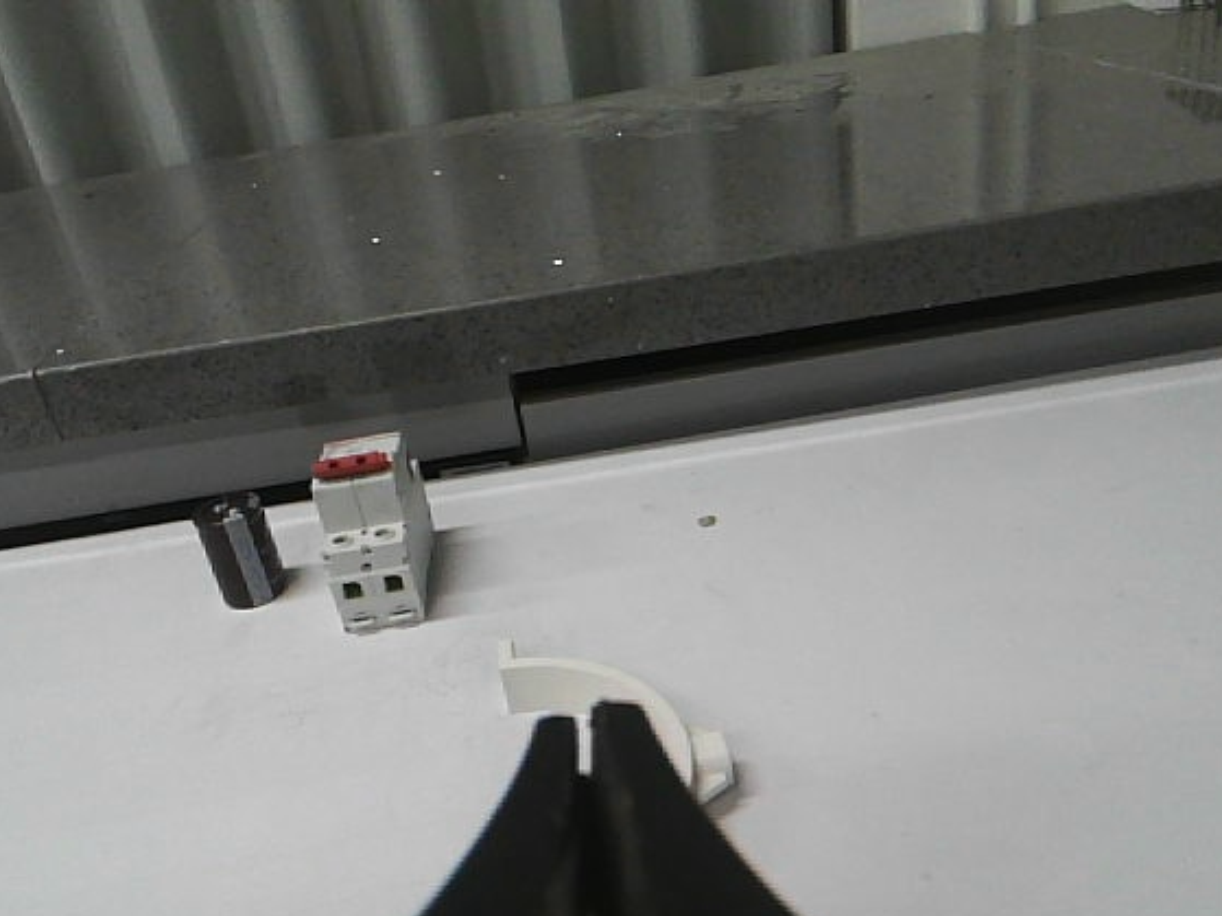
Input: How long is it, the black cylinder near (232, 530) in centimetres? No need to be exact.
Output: About 5 centimetres.
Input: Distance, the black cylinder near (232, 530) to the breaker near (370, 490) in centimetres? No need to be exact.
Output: About 7 centimetres.
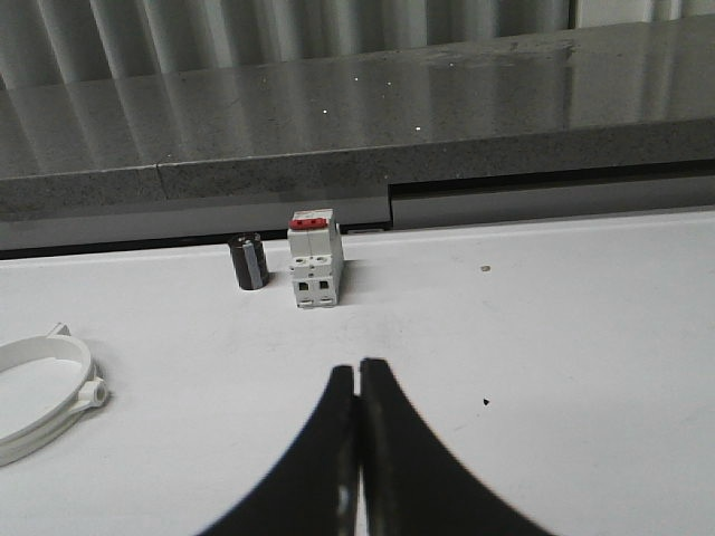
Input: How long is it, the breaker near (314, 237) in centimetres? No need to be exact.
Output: About 8 centimetres.
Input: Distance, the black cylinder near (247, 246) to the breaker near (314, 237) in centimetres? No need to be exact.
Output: About 7 centimetres.
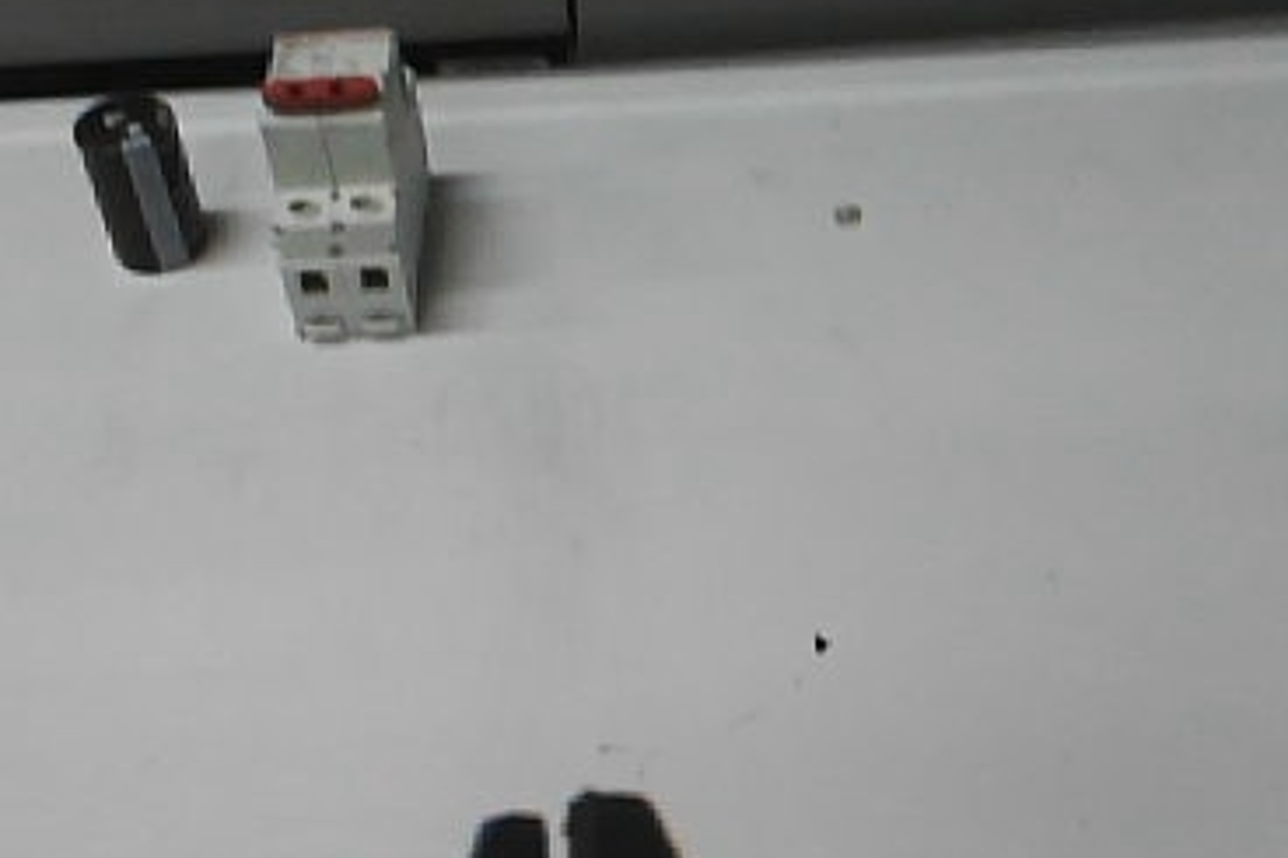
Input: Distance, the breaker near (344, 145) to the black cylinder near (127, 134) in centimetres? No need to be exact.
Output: About 7 centimetres.
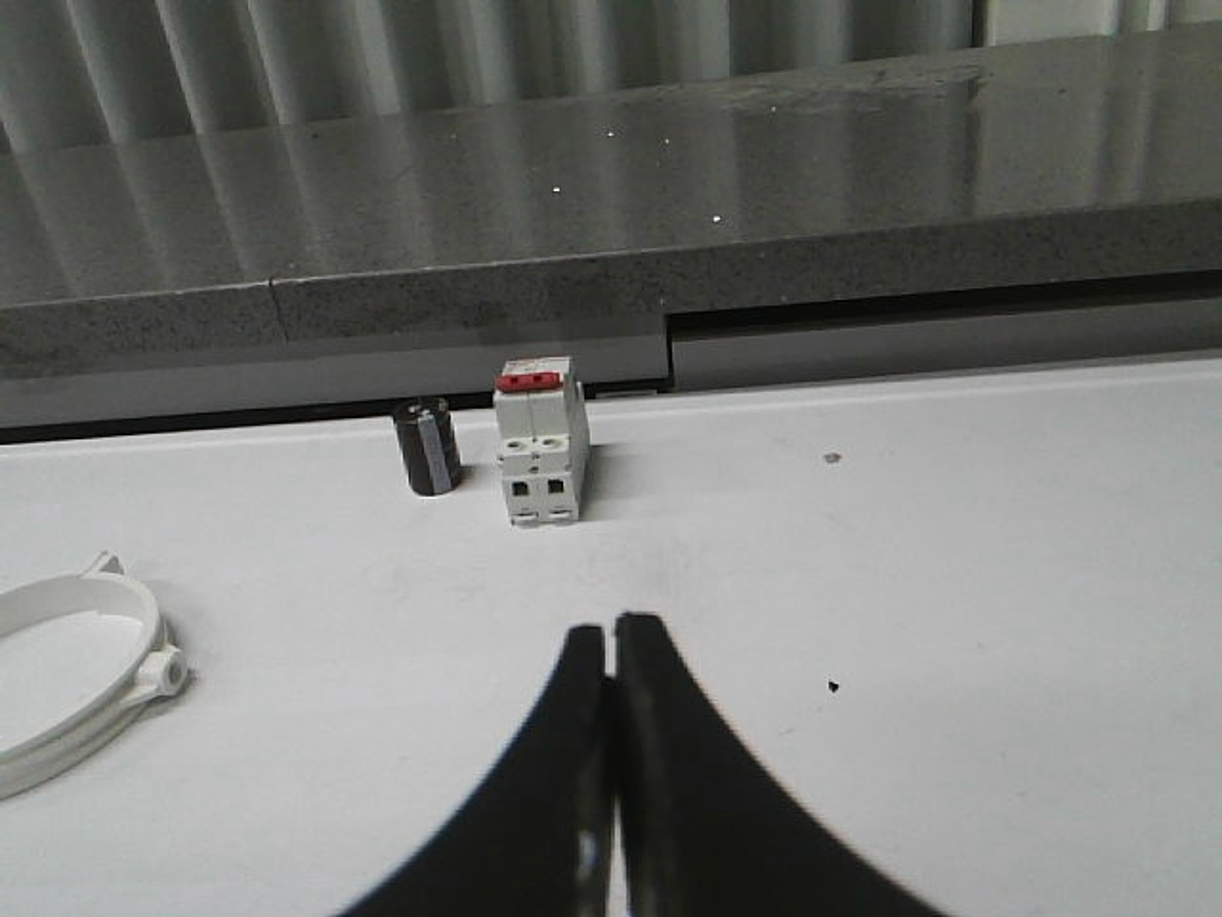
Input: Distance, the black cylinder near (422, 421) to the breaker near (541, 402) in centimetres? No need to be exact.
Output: About 7 centimetres.
